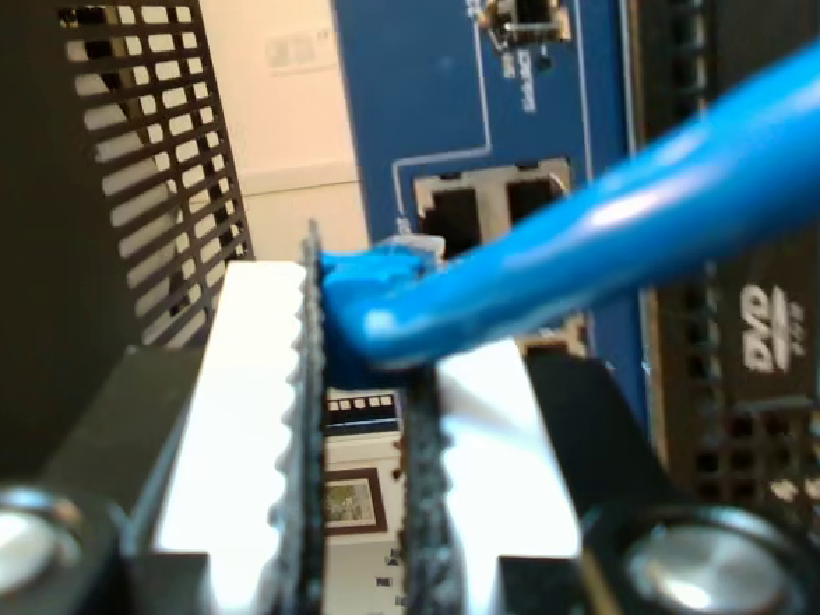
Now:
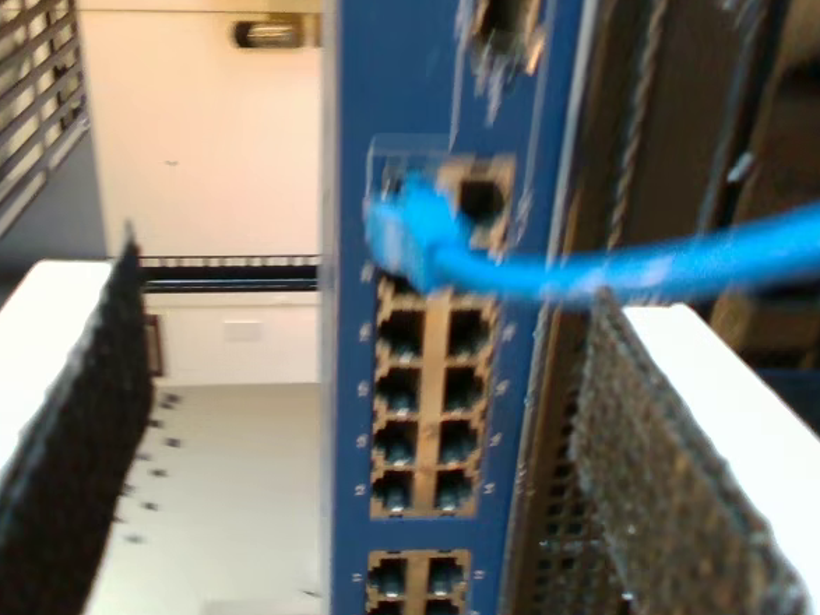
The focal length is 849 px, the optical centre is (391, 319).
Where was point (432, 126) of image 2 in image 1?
[460, 124]
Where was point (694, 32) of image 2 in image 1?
out of view
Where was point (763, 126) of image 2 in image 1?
out of view
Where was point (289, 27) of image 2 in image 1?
hidden
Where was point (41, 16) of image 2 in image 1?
[196, 167]
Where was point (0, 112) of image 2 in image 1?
[153, 256]
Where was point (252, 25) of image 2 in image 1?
hidden
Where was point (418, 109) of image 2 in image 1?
[440, 107]
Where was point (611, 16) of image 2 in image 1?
out of view
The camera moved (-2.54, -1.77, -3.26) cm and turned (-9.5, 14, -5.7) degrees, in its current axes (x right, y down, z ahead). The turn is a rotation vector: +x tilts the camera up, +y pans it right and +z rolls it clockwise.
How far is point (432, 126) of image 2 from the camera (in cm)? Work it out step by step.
In image 1: (460, 124)
Lens distortion: small
With the camera's turn undone = (460, 124) rotated by (9.5, -14, 5.7) degrees = (277, -36)
Parallax in y = -36 - 126 = -162 px
Pixels from centre = -36 - 319 = -355 px
Depth = (focal length * move down - pixels from centre * move ahead) / parallax = (849 * (-1.77) - (-355) * (-3.26)) / (-162) = (-1502.73 - 1157.3) / (-162) = -2660.03 / (-162) = 16.4 cm
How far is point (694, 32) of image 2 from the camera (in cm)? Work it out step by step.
In image 1: out of view, so can't triangulate
Depth by eye: about 15.3 cm
